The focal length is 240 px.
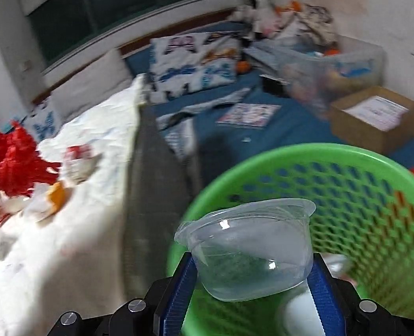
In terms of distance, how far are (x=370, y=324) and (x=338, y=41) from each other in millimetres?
1107

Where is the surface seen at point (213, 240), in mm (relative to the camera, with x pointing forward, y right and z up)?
(102, 2, -31)

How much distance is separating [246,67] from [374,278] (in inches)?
55.15

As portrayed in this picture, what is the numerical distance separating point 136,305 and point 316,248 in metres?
0.370

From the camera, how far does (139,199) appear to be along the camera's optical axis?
283mm

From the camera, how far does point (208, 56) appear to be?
142.9cm

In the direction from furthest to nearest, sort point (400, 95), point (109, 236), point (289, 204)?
point (400, 95), point (109, 236), point (289, 204)

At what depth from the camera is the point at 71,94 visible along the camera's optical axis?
4.811 feet

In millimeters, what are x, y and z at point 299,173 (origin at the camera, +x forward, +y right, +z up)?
(294, 117, -6)

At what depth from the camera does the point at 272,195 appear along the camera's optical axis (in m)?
0.308

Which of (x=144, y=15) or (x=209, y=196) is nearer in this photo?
(x=209, y=196)

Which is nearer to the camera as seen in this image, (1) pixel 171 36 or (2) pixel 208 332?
(2) pixel 208 332

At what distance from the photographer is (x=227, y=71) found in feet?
4.529

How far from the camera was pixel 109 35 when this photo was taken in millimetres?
1958

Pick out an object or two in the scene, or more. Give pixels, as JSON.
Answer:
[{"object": "clear plastic bowl", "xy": [249, 245]}]

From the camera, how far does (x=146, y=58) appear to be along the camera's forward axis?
1528 millimetres

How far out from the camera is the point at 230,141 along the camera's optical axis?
0.846m

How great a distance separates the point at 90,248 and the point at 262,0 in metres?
1.568
